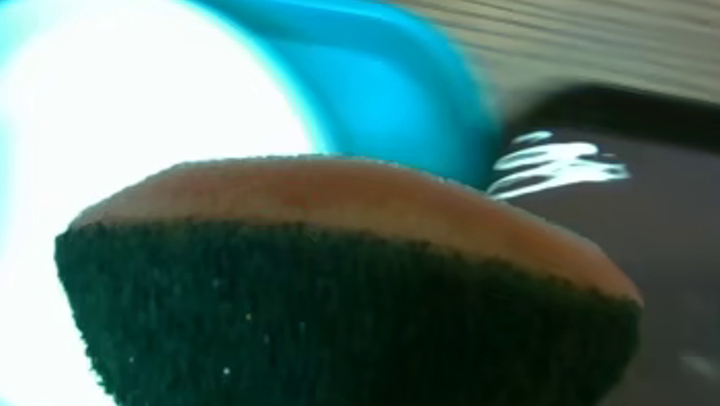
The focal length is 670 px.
Query: please estimate depth for the spot at column 13, row 384
[mm] Just the number.
Result: 254
Query: Range to the spot at column 431, row 33 (mm)? Just the number.
Result: 224
Query: Compute the depth of the spot at column 682, row 37 in camera coordinates. [mm] Just the number.
Result: 231
Query: camera to the spot at column 491, row 152 distance pls
[mm] Just the number.
Result: 234
Query: How much distance separates the camera from the spot at column 396, row 50 (mm)? Just the number.
Result: 232
Query: Could you check if the spot at column 312, row 21 is closer to the camera than 600 millimetres? (yes/no)
Result: Yes.
